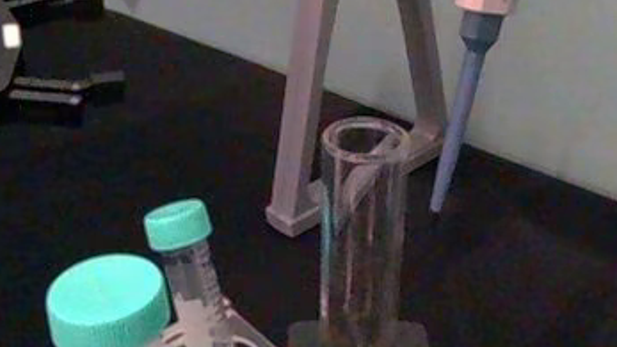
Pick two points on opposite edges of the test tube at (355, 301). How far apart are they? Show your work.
Real size ≈ 1.5 cm
Edges: (320, 301), (397, 302)
Size in the image = √((397 - 320)² + (302 - 301)²) = 77 px
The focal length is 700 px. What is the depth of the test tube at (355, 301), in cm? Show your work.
Distance from the camera = focal length · real size / size in the image = 700 · 1.5 / 77 = 13.6 cm
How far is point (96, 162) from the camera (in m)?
0.528
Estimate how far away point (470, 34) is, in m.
0.304
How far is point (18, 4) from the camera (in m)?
0.412
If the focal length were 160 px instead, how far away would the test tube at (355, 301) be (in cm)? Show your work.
Distance from the camera = focal length · real size / size in the image = 160 · 1.5 / 77 = 3.1 cm
